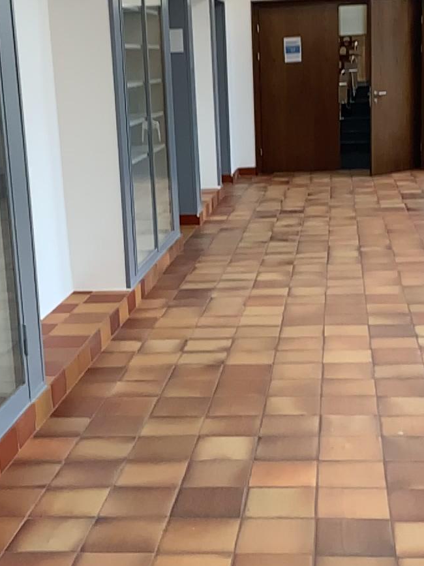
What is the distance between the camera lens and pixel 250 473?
3.85 metres

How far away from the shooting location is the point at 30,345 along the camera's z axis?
4.51 meters

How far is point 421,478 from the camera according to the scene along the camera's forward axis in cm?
373

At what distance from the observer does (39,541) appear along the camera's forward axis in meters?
3.37

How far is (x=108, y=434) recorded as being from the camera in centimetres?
431

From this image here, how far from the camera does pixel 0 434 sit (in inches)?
162

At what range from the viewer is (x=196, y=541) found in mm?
3322
